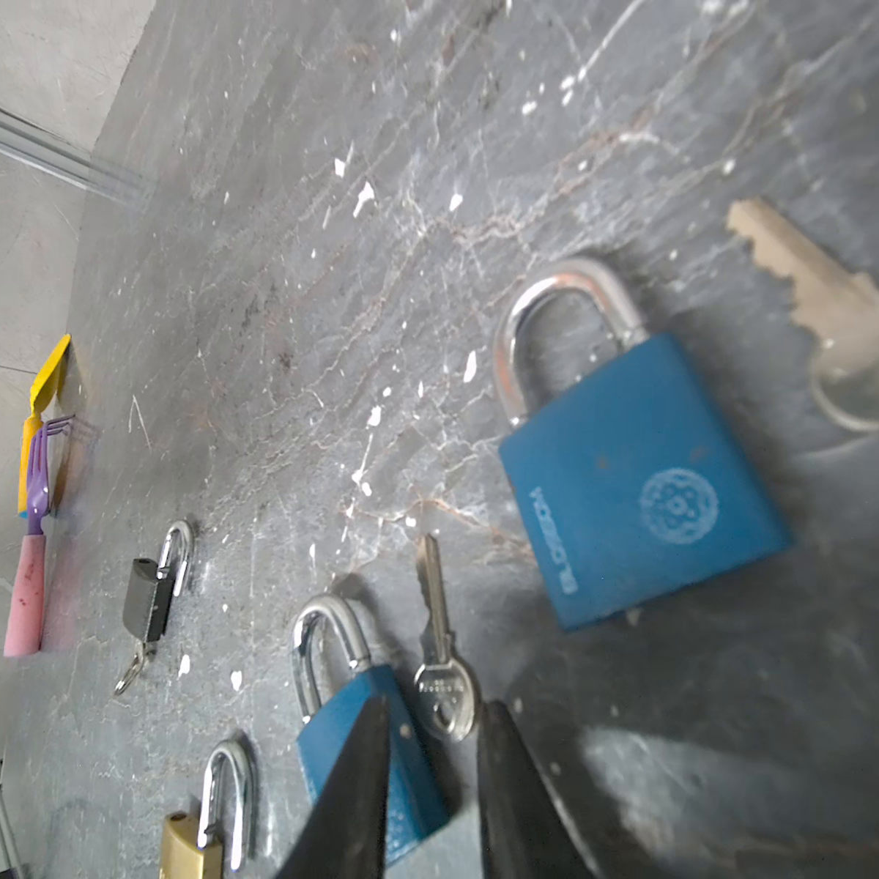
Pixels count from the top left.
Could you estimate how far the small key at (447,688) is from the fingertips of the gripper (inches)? 0.8 in
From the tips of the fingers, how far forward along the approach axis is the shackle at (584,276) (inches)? 1.3 in
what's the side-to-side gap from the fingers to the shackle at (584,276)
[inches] right: 1.2 in
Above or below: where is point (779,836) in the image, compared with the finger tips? below
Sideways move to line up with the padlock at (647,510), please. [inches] right: 1.3 in
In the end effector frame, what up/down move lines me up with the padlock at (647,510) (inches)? up: 1.8 in
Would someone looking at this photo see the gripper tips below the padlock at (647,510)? yes
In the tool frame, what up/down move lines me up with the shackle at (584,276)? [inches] up: 2.8 in
